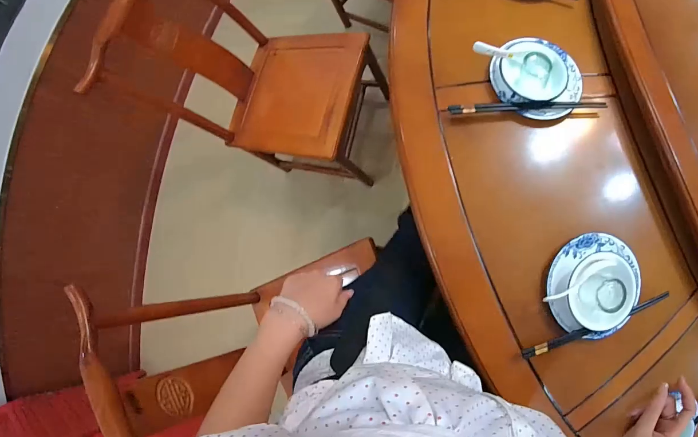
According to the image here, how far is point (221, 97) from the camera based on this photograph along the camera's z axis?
1.541 meters

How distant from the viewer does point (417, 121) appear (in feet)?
1.797

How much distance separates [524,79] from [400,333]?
1.435 ft

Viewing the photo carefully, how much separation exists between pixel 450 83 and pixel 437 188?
19.1cm

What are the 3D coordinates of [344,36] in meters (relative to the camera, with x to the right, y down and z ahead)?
(-0.036, -0.597, 1.055)

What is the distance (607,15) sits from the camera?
1.385ft

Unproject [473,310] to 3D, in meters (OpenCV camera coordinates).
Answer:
(0.180, 0.135, 0.479)

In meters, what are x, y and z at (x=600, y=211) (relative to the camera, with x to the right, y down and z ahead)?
(0.689, -0.024, 0.791)

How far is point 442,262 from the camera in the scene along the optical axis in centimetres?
50.3

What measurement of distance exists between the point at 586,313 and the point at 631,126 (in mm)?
330

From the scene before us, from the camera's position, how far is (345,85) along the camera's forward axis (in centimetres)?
99.9

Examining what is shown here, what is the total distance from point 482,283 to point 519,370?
0.154 meters

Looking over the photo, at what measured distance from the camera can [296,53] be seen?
1.088 meters

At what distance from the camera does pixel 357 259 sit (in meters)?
0.867

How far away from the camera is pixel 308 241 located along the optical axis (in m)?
1.356

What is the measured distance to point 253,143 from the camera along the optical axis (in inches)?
42.60
